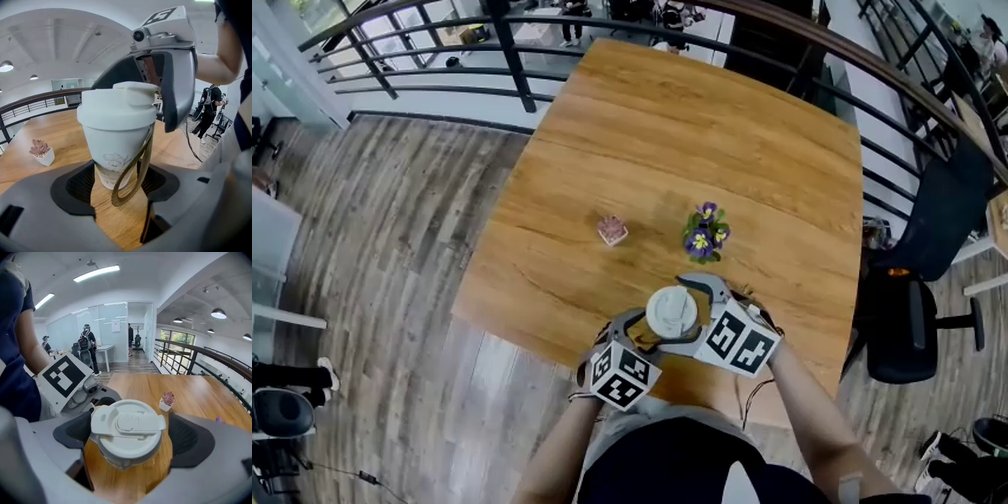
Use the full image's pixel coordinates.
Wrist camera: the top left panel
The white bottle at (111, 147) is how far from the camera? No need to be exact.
approx. 0.06 m
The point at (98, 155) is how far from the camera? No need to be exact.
approx. 0.07 m
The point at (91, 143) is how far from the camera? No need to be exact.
approx. 0.06 m
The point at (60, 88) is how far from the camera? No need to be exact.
approx. 3.70 m
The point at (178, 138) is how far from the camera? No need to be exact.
approx. 0.37 m
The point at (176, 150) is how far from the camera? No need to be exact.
approx. 0.28 m
